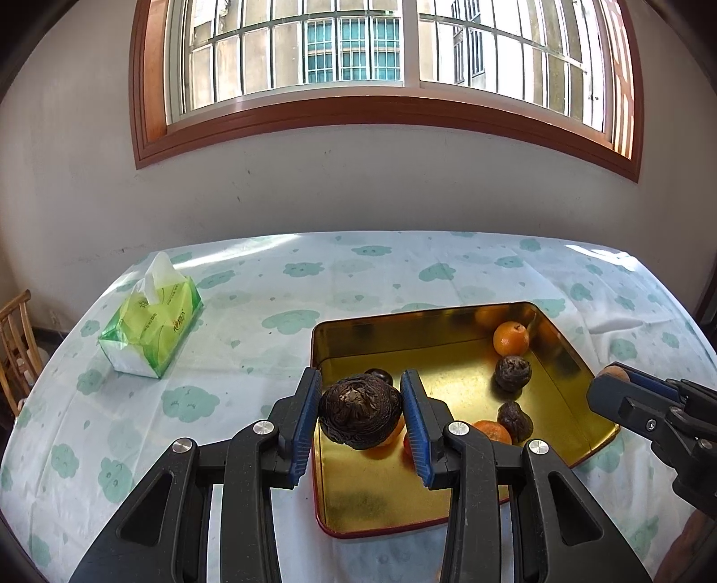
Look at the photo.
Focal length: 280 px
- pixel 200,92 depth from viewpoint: 22.5 inches.
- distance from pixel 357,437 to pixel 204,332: 11.0 inches.
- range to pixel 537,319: 9.9 inches.
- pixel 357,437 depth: 4.0 inches.
